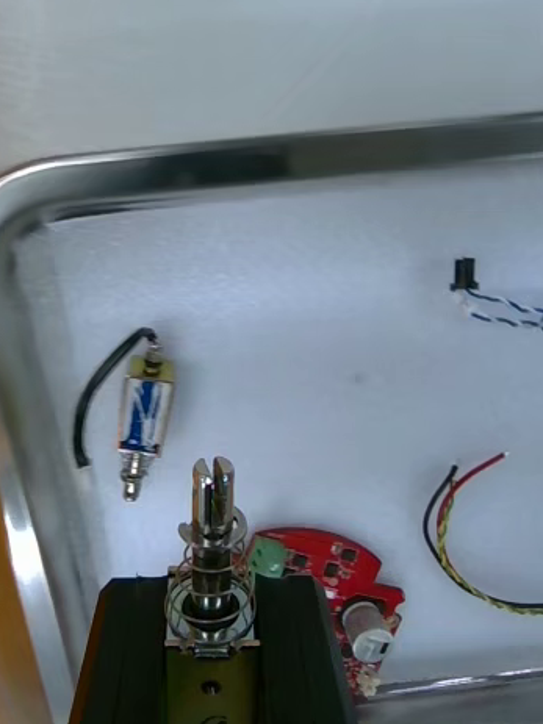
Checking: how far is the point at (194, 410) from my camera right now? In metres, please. 0.214 m
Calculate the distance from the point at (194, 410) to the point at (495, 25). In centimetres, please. 15.3 cm
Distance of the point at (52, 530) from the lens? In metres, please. 0.210 m
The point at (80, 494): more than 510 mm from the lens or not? no
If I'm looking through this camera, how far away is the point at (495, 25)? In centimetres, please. 17.9 cm
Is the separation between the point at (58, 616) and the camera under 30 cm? yes
